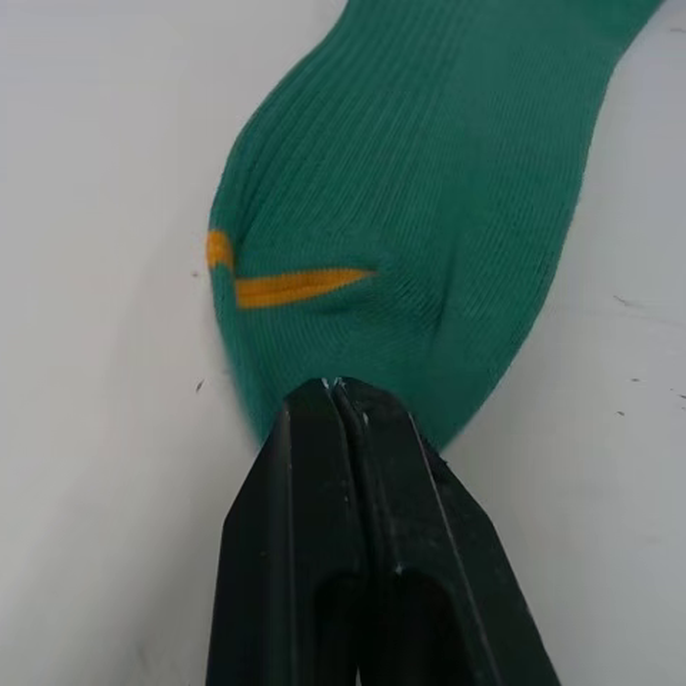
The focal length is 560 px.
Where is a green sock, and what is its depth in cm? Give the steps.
Location: (398, 199)
Opposite edges: (241, 133), (557, 255)
Size in the image = √((557 - 241)² + (255 - 133)²) = 339 px
Real size ≈ 7.3 cm
Depth = focal length · real size / size in the image = 560 · 7.3 / 339 = 12.1 cm
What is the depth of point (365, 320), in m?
0.108
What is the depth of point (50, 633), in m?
0.095
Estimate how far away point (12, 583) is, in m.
0.101
